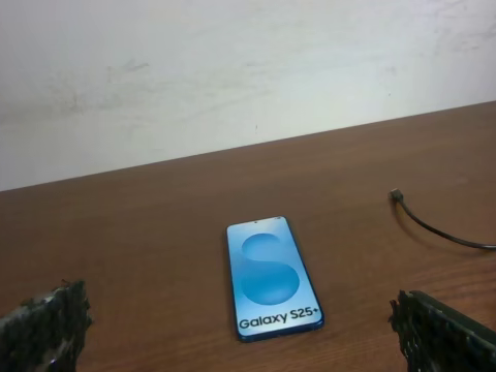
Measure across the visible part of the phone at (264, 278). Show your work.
Physical size ≈ 7.2 cm
Edges: (233, 284), (306, 271)
Size in pixels = √((306 - 233)² + (284 - 271)²) = 74 px
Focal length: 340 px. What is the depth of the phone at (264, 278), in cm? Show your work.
Depth = focal length × physical size / size in pixels = 340 × 7.2 / 74 = 33.1 cm
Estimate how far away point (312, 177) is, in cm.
50.7
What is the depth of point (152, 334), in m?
0.30
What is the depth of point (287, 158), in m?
0.57
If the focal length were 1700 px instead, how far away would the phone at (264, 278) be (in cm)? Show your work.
Depth = focal length × physical size / size in pixels = 1700 × 7.2 / 74 = 165.4 cm
